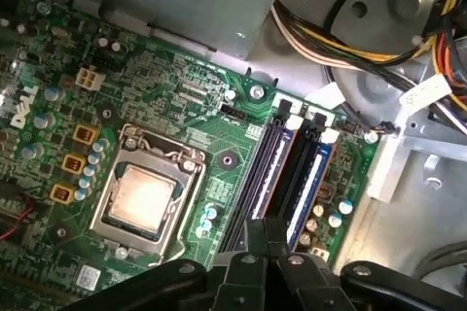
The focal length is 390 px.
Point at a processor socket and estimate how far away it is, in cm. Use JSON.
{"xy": [156, 174], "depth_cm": 22.0}
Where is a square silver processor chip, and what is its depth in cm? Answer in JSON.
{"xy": [140, 203], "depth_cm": 22.0}
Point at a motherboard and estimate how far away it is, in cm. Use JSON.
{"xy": [123, 155], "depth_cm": 21.9}
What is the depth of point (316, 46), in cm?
21.9
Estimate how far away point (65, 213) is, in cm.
22.3
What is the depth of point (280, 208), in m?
0.21
